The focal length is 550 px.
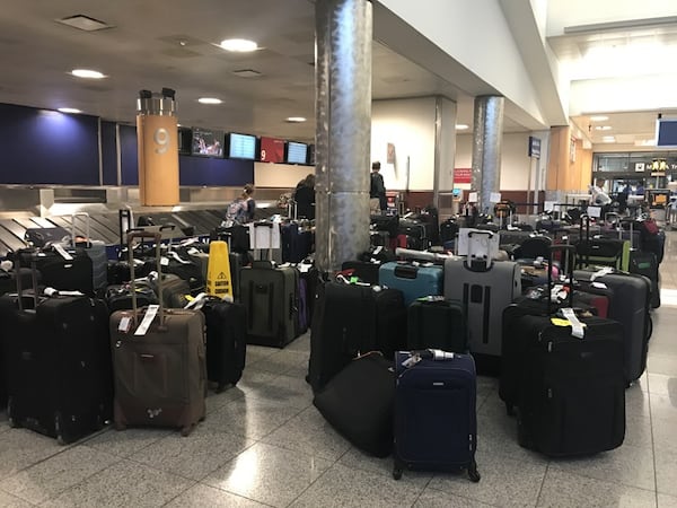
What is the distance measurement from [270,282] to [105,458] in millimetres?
2189

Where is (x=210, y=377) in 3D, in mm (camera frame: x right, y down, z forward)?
(-904, 872, 3883)

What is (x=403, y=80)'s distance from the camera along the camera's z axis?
945 cm

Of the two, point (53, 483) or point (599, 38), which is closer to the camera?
point (53, 483)

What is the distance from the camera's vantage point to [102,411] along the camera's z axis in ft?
10.8

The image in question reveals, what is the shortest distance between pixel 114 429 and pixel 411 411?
181cm

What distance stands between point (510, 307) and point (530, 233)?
375 cm

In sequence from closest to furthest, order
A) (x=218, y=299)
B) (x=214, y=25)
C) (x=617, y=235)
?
(x=218, y=299), (x=214, y=25), (x=617, y=235)

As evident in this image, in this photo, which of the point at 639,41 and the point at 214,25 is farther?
the point at 639,41

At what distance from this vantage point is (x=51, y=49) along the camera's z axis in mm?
6992

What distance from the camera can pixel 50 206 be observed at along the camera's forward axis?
1096 cm

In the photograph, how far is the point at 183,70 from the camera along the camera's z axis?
27.4 ft

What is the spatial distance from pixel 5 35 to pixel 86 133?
7.92m

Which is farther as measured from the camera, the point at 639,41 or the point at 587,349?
the point at 639,41

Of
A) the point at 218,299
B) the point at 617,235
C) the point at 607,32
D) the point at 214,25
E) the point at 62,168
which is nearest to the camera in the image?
the point at 218,299

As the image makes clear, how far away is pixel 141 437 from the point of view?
3.23 m

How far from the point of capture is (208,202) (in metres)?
16.8

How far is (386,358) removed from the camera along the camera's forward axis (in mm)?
3709

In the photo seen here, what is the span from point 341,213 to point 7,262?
277 cm

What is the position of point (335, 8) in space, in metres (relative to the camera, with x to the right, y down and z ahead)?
(-0.02, -2.17, 4.86)

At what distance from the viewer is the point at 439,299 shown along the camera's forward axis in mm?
3768

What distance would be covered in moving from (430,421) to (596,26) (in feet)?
34.6

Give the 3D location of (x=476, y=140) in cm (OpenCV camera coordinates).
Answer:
(273, -224, 1085)
